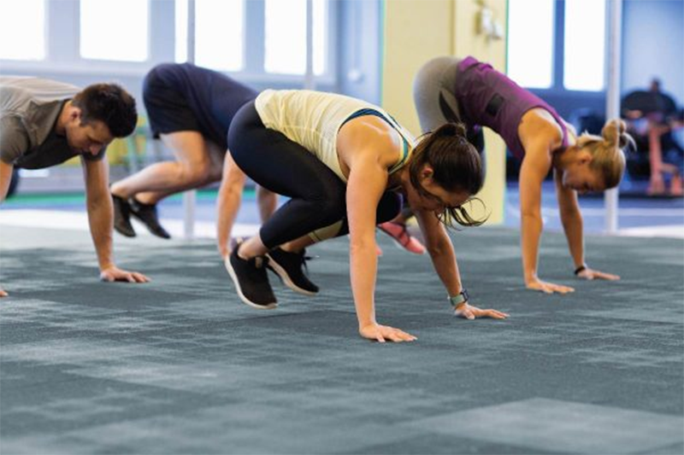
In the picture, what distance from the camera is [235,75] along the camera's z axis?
15.7 meters

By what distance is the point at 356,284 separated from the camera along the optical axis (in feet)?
12.6

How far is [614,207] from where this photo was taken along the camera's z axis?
364 inches

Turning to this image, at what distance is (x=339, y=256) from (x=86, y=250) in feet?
3.62

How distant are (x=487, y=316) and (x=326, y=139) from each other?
75 centimetres

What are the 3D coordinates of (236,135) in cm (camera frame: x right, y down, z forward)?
(-29, -25, 467)

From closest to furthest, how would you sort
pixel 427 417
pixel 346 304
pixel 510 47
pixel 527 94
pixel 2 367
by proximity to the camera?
pixel 427 417
pixel 2 367
pixel 346 304
pixel 527 94
pixel 510 47

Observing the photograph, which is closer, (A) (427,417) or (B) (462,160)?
(A) (427,417)

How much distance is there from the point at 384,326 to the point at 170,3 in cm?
1143

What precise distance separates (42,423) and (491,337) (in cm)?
163

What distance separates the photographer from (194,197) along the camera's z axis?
8.73 m

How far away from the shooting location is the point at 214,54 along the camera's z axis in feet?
50.5

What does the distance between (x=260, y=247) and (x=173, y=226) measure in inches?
198

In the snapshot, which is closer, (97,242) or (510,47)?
(97,242)

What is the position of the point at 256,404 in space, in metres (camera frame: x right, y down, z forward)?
(-0.15, 0.31, 3.02)

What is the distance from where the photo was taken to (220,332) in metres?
4.21

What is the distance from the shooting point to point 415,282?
585 cm

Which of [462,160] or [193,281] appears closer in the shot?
[462,160]

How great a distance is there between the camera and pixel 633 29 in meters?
18.6

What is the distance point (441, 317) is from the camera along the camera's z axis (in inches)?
184

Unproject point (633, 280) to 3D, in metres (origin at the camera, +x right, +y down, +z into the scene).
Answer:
(1.05, 0.19, 6.12)

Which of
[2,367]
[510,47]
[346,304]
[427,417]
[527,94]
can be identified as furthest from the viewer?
[510,47]

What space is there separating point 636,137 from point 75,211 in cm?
579
